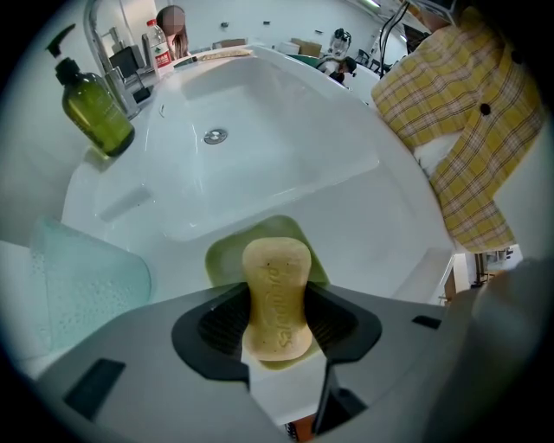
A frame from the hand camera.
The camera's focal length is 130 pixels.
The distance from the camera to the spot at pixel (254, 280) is 8.6 centimetres.
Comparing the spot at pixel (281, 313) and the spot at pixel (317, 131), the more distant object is the spot at pixel (317, 131).
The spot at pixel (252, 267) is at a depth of 8.8 centimetres.
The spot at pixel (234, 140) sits 30.2 centimetres from the camera.
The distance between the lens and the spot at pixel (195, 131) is 30.5 centimetres.
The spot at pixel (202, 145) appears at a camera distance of 28.3 centimetres.
